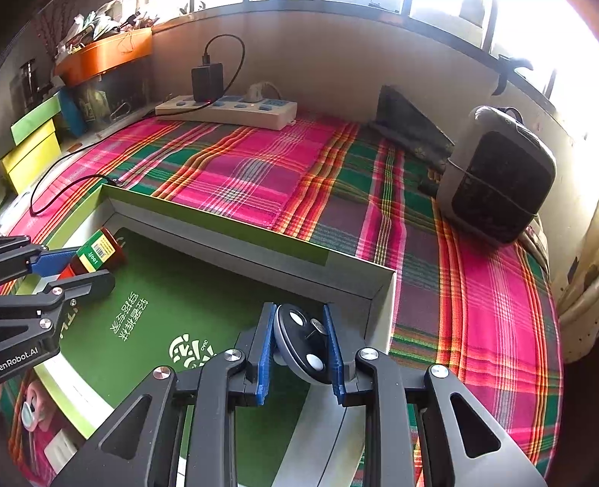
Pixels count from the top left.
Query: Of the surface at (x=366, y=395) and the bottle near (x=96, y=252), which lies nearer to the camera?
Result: the surface at (x=366, y=395)
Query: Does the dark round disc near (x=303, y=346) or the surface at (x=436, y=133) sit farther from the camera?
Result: the surface at (x=436, y=133)
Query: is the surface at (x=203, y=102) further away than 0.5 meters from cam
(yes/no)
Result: no
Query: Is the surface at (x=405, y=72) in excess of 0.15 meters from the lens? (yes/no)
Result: yes
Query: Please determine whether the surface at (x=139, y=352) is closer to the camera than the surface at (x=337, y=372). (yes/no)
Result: no
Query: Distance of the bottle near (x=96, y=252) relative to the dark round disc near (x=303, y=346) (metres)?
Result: 0.142 meters
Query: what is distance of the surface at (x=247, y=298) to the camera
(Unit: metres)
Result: 0.136 meters
